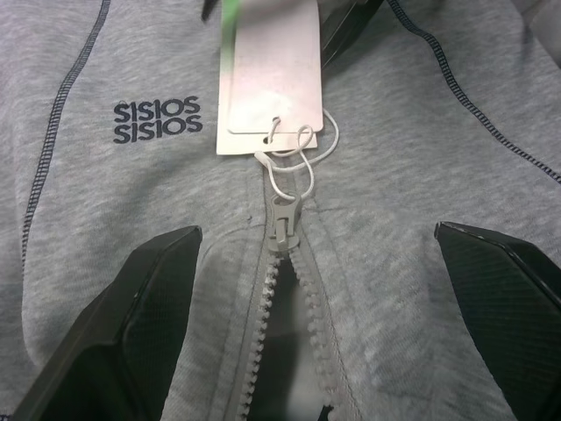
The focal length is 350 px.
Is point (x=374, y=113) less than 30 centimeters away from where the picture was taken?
Yes.
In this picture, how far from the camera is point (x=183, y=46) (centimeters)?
16.6 centimeters.
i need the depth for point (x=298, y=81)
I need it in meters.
0.142 meters.
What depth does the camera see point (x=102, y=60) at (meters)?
0.163 meters.
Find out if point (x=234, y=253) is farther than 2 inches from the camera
Yes.
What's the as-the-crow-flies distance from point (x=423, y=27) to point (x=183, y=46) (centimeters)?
11.6 centimeters.
